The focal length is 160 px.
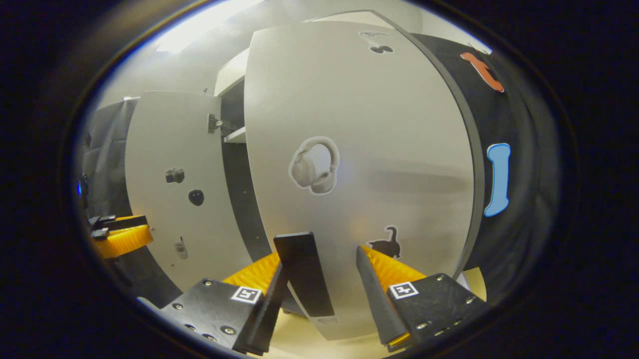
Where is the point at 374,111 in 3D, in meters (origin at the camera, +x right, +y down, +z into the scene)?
(0.045, -0.068, 0.117)

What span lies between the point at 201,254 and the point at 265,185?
292 mm

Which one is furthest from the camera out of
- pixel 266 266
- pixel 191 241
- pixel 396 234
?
pixel 191 241

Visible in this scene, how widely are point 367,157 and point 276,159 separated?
78 mm

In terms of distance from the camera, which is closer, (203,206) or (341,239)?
(341,239)

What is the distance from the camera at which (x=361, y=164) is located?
4.92 inches

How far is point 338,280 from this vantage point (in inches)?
5.60

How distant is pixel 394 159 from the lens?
0.119 m

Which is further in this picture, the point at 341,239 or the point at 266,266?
the point at 341,239

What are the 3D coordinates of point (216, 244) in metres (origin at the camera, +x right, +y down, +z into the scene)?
(-0.241, 0.160, 0.288)

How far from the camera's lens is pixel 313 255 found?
4.77 inches

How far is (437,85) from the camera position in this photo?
9.8 centimetres

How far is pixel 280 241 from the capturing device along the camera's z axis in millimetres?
116

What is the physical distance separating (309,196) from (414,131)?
0.110 metres

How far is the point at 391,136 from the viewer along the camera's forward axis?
0.384ft

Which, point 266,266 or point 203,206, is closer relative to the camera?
point 266,266

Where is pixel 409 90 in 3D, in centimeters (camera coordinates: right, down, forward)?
(8.0, -9.5, 10.6)

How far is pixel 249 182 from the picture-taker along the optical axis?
1.409 feet

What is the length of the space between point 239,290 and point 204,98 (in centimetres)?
45.2

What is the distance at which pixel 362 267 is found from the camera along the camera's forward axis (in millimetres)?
114

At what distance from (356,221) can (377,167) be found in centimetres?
5.5

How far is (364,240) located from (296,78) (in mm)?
186

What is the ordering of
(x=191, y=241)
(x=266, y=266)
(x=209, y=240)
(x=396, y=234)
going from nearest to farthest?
1. (x=266, y=266)
2. (x=396, y=234)
3. (x=191, y=241)
4. (x=209, y=240)
